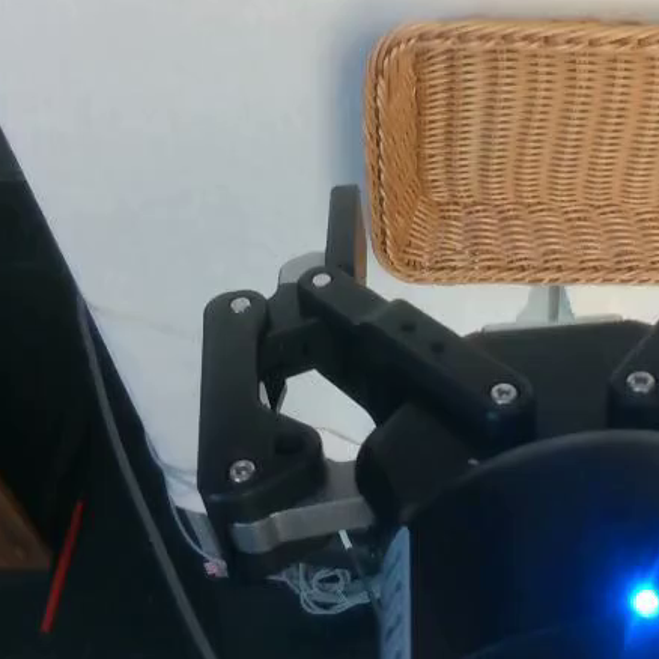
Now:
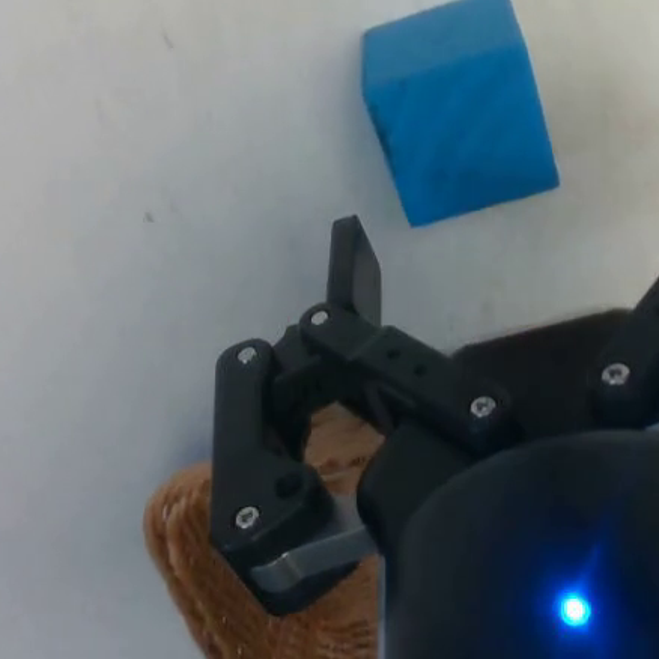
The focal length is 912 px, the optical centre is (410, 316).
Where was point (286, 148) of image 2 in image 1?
out of view
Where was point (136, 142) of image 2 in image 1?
out of view
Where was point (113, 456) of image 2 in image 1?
[316, 32]
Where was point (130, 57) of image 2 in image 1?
out of view
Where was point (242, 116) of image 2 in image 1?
out of view
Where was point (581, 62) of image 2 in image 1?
out of view
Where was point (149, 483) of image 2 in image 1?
[333, 61]
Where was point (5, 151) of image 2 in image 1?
out of view
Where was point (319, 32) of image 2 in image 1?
out of view
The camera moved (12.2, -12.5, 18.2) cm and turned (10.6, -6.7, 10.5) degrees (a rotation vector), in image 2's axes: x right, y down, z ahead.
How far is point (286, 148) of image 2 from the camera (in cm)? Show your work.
Match in image 1: out of view, so can't triangulate
Depth by eye ≈ 32.7 cm
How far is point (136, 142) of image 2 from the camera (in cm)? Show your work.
Match in image 1: out of view, so can't triangulate
Depth by eye ≈ 32.6 cm
